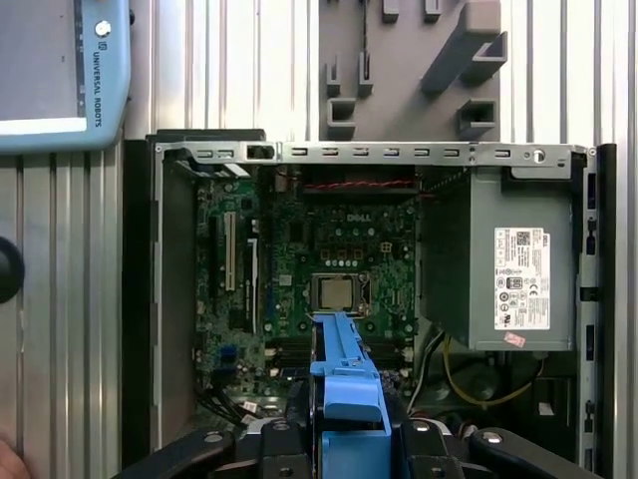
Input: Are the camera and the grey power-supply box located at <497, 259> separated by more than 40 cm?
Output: No.
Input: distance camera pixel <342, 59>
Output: ~44.5 cm.
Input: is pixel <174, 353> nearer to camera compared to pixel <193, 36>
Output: Yes.
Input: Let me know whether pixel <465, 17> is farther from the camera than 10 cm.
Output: Yes.
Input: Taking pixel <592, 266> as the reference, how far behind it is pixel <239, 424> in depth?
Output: ~9.1 cm.
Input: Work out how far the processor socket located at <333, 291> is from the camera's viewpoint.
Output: ~43.4 cm.
